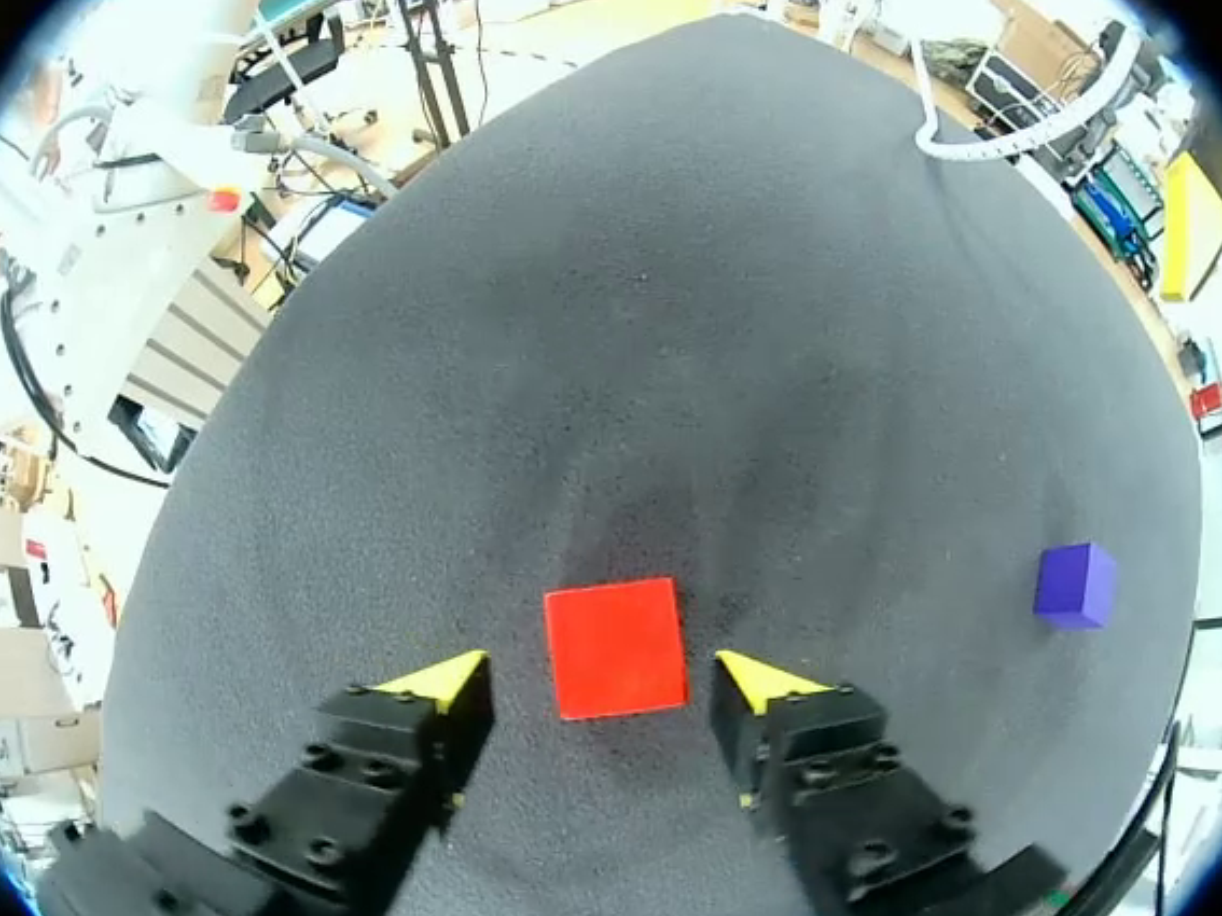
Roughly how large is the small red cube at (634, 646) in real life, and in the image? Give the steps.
True size: about 3.0 cm
Opposite edges: (550, 657), (682, 641)
Size in pixels = sqrt((682 - 550)^2 + (657 - 641)^2) = 133 px
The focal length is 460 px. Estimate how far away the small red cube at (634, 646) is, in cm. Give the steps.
Depth = focal length * true size / size in pixels = 460 * 3.0 / 133 = 10.4 cm
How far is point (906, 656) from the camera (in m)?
0.13
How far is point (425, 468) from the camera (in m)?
0.13
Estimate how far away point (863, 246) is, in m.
0.16
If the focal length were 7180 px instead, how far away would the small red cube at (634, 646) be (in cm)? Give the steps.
Depth = focal length * true size / size in pixels = 7180 * 3.0 / 133 = 162.0 cm
